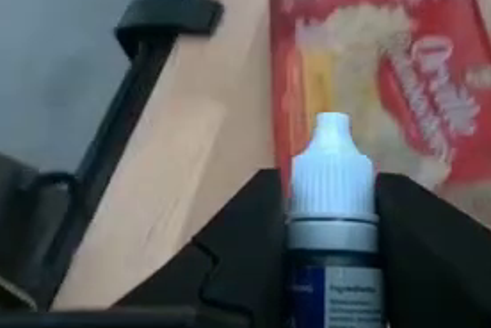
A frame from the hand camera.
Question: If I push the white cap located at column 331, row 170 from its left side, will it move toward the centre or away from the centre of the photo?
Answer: Away from the centre.

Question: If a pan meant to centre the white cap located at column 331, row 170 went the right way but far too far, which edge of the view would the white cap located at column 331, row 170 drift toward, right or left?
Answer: Left.

